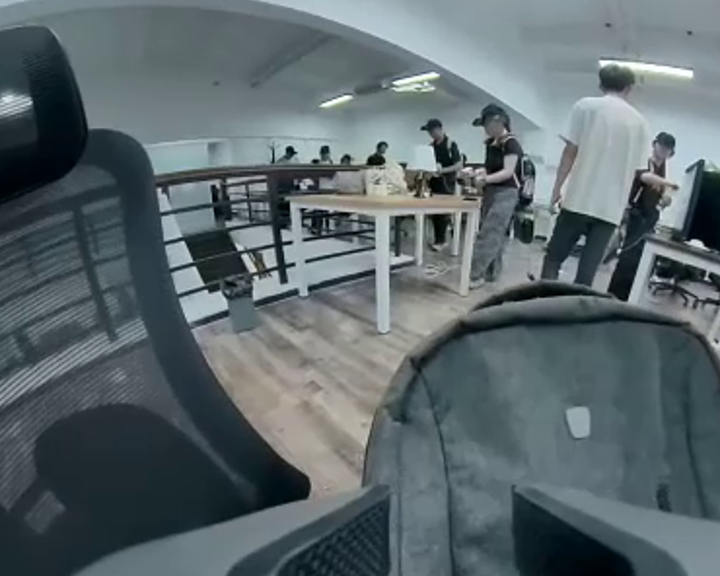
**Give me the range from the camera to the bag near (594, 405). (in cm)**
15.5 centimetres

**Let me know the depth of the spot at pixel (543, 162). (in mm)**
4298 millimetres

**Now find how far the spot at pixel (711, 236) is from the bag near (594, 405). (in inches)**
74.4 inches

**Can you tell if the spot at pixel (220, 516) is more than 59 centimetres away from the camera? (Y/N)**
N

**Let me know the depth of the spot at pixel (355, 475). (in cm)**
85.1 centimetres

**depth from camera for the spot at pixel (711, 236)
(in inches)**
34.5 inches

